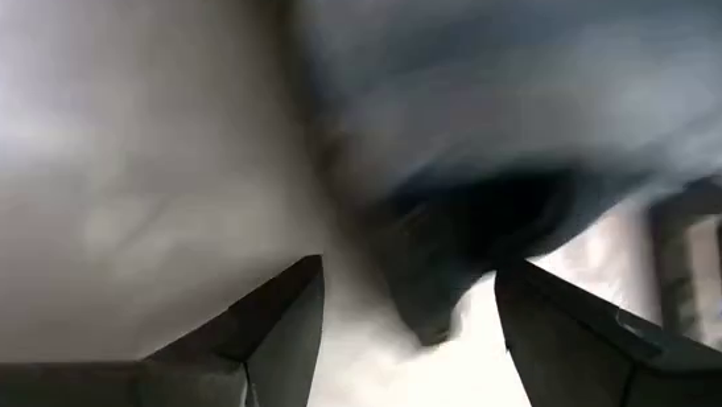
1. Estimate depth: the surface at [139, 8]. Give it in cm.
The depth is 9.5 centimetres.
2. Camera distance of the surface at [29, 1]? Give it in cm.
The depth is 8.3 centimetres.
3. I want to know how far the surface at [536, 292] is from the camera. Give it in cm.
Maybe 8.2 centimetres.
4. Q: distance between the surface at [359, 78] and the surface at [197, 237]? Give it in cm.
They're about 5.3 centimetres apart.
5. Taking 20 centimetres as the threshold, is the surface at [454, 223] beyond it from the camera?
No.
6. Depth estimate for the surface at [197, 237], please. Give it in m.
0.102 metres from the camera.
